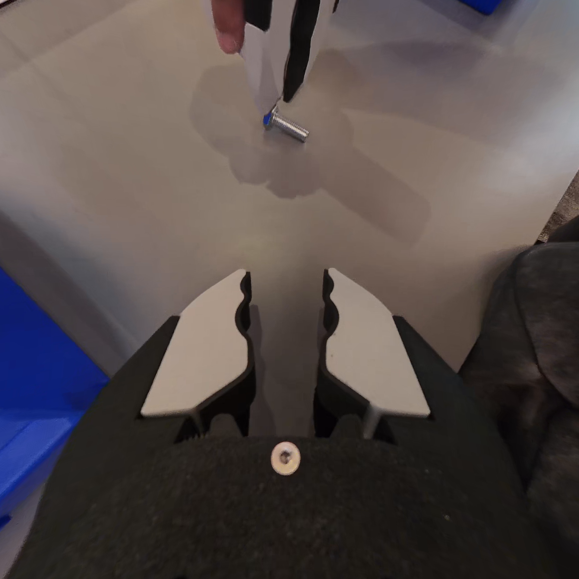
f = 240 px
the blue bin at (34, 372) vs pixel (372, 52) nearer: blue bin at (34, 372)
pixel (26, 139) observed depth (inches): 7.4
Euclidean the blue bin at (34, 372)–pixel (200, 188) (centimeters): 14.8
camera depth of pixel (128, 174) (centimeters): 18.6
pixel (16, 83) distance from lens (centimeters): 19.8
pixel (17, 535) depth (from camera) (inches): 5.1
